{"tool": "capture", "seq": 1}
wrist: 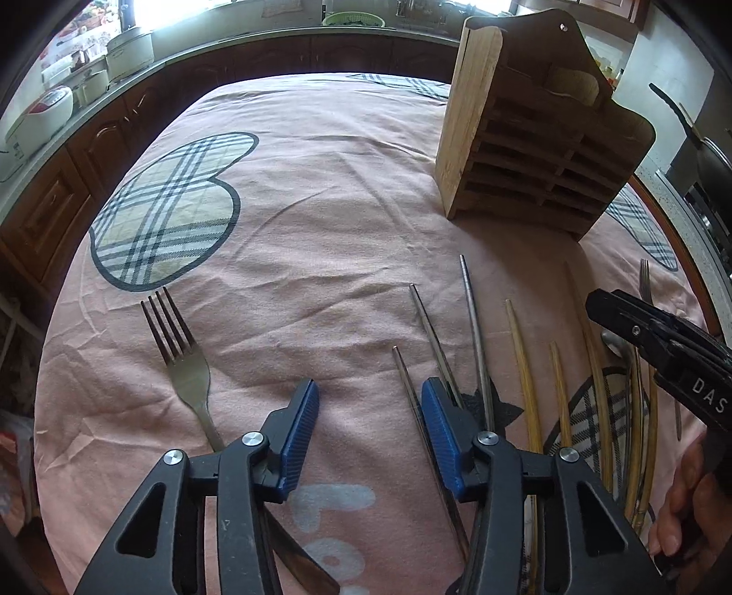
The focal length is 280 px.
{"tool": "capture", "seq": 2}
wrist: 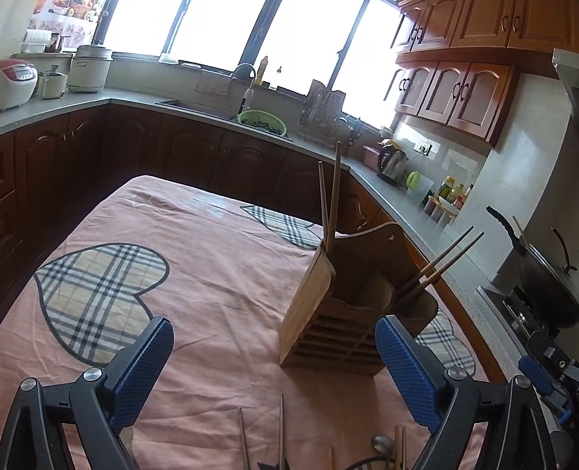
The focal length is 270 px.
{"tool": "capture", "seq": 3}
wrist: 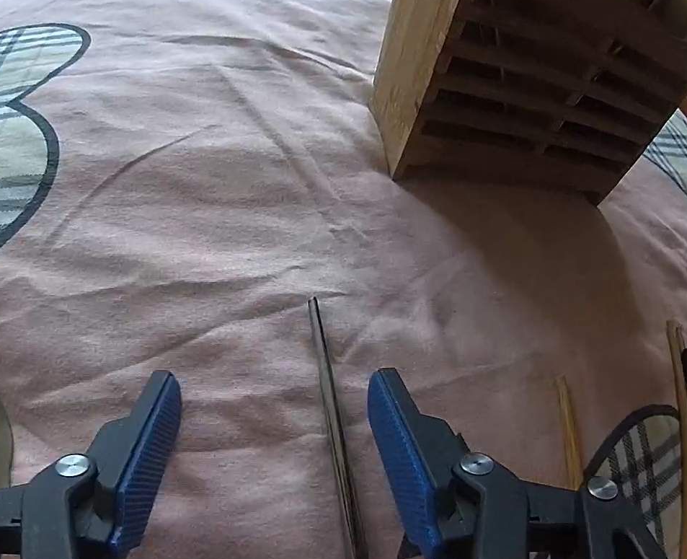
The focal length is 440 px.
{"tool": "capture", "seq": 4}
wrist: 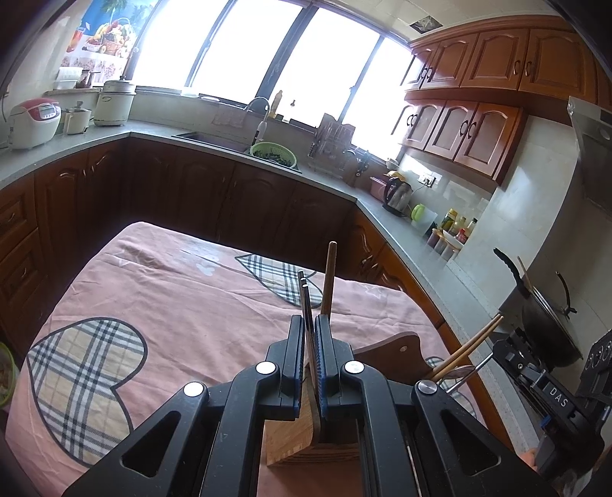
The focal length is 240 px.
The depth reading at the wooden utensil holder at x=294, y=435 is 15 cm.
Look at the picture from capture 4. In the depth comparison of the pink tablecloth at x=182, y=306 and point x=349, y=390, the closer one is point x=349, y=390.
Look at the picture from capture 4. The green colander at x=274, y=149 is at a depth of 143 cm.
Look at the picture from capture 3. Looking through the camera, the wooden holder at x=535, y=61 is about 15 cm away.
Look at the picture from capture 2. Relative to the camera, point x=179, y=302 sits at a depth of 30 cm.
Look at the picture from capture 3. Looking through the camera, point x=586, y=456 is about 14 cm away.
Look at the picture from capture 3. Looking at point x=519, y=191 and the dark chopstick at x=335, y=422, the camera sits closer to the dark chopstick at x=335, y=422.
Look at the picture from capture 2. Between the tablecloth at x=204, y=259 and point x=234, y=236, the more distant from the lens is point x=234, y=236.
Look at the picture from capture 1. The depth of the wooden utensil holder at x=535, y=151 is 13 cm.
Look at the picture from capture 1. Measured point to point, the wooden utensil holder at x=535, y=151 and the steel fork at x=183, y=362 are 24 cm apart.
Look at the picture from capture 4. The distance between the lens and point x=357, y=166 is 162 cm.
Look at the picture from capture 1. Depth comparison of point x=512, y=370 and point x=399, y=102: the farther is point x=399, y=102.
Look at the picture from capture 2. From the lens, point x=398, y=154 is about 152 cm away.
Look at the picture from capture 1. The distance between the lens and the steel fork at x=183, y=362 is 12 cm.
